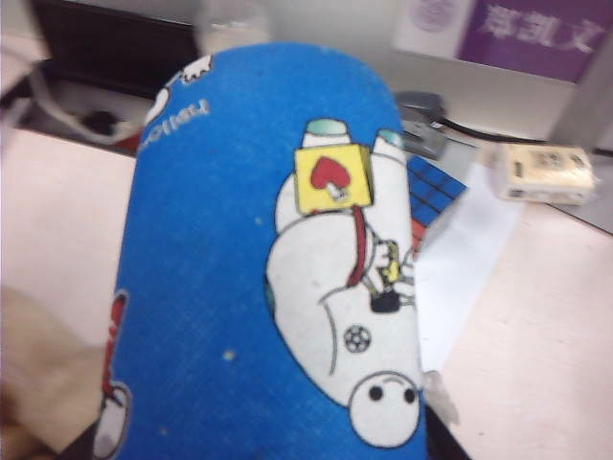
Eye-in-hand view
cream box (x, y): x=541, y=172
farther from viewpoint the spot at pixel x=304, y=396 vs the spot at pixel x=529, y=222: spot at pixel x=529, y=222
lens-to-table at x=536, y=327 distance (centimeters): 36.7
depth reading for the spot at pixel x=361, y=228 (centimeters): 8.1
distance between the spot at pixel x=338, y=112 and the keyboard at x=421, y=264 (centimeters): not visible
